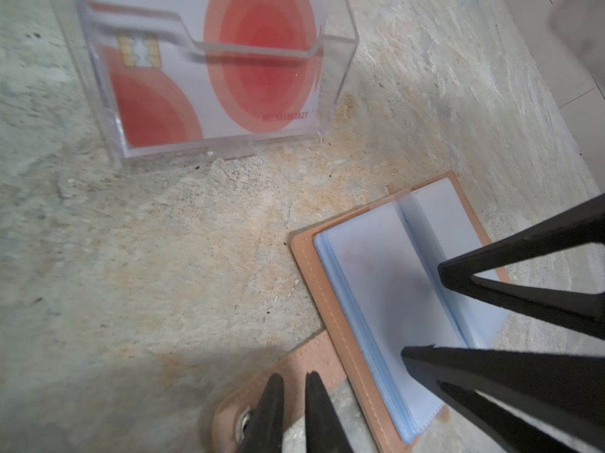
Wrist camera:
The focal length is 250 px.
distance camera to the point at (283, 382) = 8.8 cm
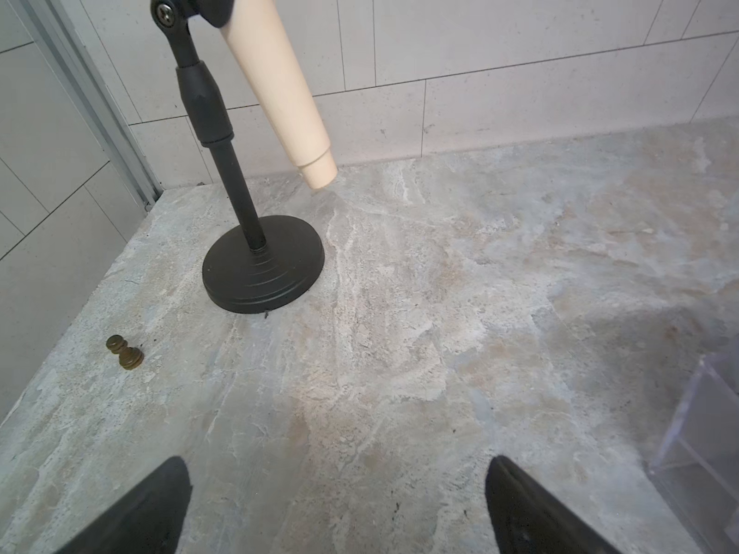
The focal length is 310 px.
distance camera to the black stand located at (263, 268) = 26.2 cm
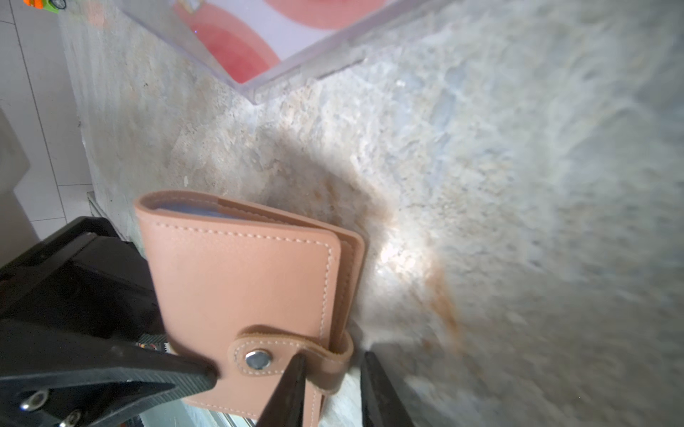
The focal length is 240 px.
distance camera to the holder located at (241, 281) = 8.2 cm
